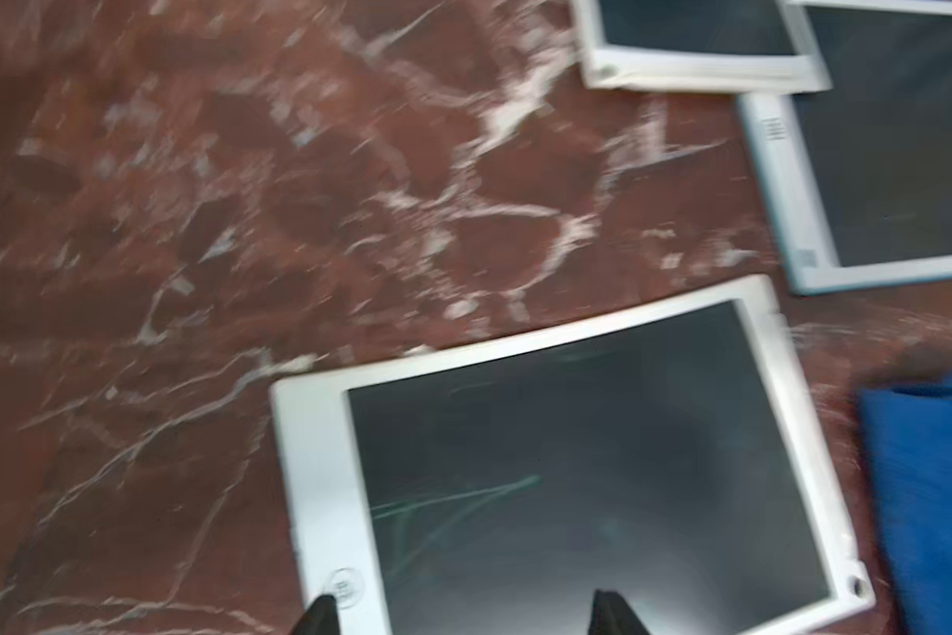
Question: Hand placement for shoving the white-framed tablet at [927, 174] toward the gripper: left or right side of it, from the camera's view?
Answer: Right.

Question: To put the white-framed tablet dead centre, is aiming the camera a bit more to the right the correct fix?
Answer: Yes.

